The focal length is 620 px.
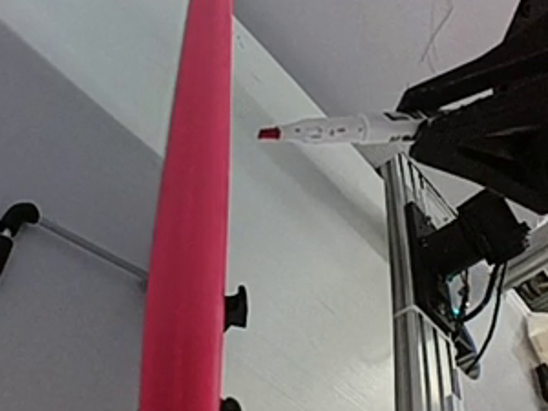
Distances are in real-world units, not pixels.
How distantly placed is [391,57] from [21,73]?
0.526 m

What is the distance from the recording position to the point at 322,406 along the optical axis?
0.460m

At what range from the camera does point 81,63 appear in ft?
1.448

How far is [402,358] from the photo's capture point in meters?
0.607

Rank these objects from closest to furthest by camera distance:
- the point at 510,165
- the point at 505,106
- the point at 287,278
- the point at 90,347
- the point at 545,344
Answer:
the point at 505,106, the point at 510,165, the point at 90,347, the point at 287,278, the point at 545,344

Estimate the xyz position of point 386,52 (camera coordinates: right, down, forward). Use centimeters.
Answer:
(14.8, -19.4, 78.0)

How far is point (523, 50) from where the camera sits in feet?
0.719

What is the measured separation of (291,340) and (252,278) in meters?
0.057

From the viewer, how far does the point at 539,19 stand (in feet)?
0.745

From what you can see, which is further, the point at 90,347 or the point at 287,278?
the point at 287,278

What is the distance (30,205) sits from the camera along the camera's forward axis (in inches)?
12.77

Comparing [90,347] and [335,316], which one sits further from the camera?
[335,316]

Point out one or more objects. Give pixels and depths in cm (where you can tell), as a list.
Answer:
- marker [338,126]
- red strip [198,212]: 5.9 cm

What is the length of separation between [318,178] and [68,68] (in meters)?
0.330

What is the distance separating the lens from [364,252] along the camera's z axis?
2.182ft

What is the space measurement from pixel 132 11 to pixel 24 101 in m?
0.210

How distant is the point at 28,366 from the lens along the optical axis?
10.94 inches

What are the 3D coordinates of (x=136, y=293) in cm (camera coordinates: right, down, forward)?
(-8.1, 5.3, 36.3)
